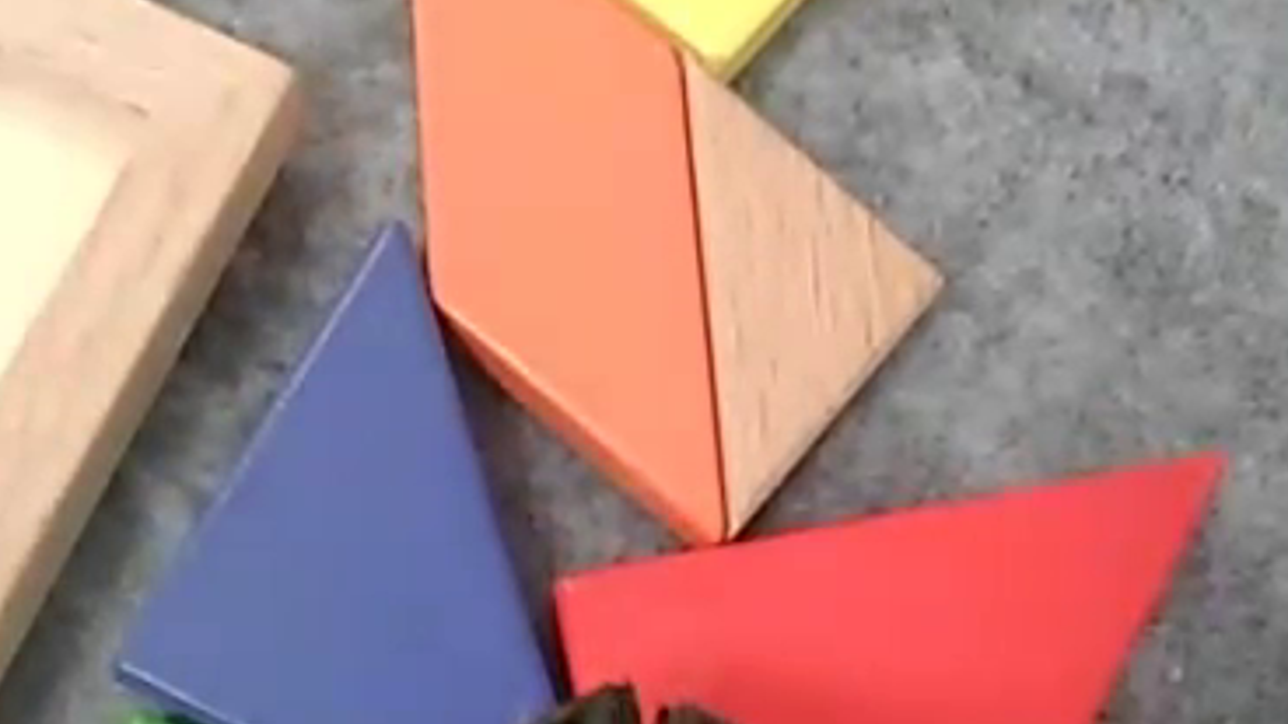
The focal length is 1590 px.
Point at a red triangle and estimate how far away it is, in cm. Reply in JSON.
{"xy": [936, 645], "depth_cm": 15.0}
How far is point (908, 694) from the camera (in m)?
0.148
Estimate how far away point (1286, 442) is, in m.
0.167
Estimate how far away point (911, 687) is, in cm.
14.9
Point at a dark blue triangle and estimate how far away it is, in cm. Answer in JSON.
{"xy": [358, 557], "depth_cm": 14.1}
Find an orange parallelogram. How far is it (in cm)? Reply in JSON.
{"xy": [558, 173], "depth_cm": 15.3}
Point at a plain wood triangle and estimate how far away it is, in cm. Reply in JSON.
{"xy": [796, 295], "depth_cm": 15.6}
